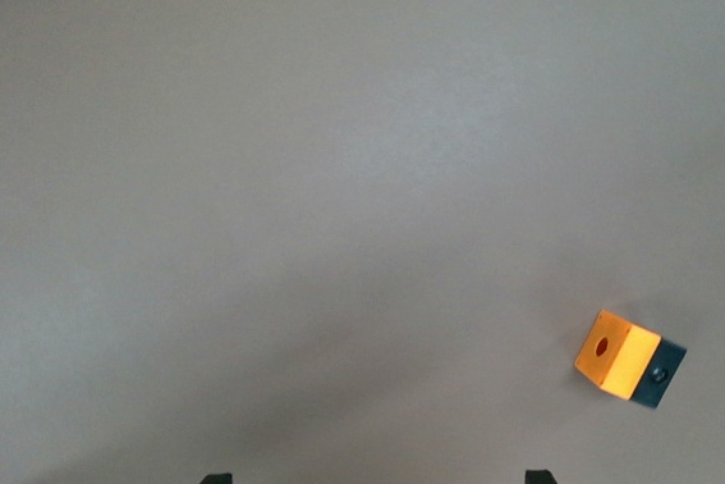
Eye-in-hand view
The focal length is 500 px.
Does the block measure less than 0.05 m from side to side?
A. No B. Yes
A.
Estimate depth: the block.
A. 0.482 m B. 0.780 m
A.
